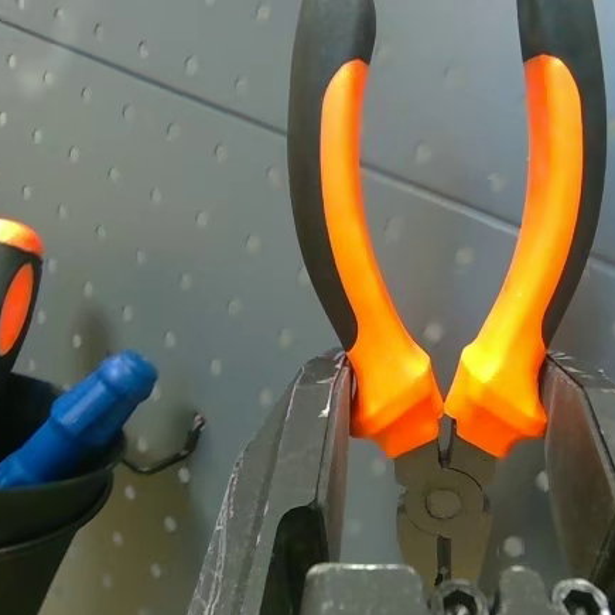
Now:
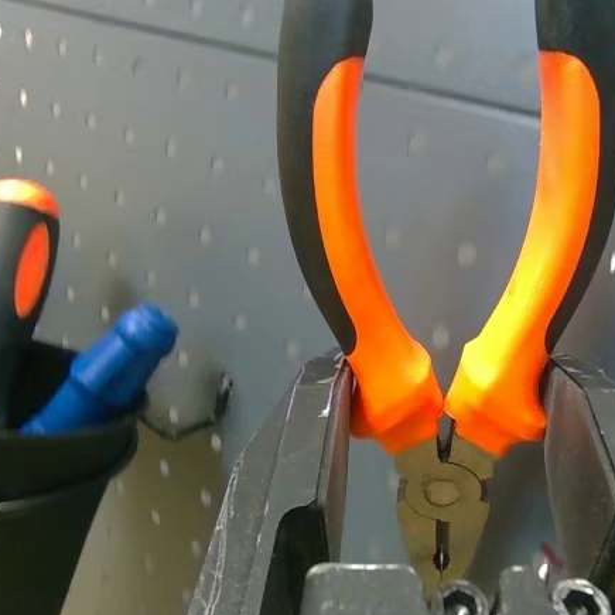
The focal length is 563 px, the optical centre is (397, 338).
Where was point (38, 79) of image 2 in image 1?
[22, 107]
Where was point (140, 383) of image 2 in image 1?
[119, 426]
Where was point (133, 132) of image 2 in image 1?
[118, 172]
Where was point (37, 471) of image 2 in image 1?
[22, 518]
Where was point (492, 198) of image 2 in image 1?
[458, 281]
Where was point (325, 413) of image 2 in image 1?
on the gripper
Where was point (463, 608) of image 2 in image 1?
on the gripper
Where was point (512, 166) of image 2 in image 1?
[477, 255]
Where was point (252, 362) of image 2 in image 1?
[224, 404]
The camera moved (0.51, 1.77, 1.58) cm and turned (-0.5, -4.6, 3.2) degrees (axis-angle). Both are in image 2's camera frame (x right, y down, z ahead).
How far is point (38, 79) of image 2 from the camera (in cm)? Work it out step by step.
In image 1: (22, 107)
Lens distortion: small
With the camera's turn undone = (22, 107) rotated by (0.5, 4.6, -3.2) degrees = (71, 132)
Parallax in y = 132 - 79 = 53 px
Pixels from centre = 132 - 338 = -206 px
Depth = (focal length * move down - pixels from centre * move ahead) / parallax = (563 * 1.77 - (-206) * 1.58) / 53 = (996.51 - (-325.48)) / 53 = 1321.99 / 53 = 24.9 cm
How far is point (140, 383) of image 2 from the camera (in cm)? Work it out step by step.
In image 1: (119, 426)
Lens distortion: small
With the camera's turn undone = (119, 426) rotated by (0.5, 4.6, -3.2) degrees = (178, 432)
Parallax in y = 432 - 383 = 49 px
Pixels from centre = 432 - 338 = 94 px
Depth = (focal length * move down - pixels from centre * move ahead) / parallax = (563 * 1.77 - 94 * 1.58) / 49 = (996.51 - 148.52) / 49 = 847.99 / 49 = 17.3 cm
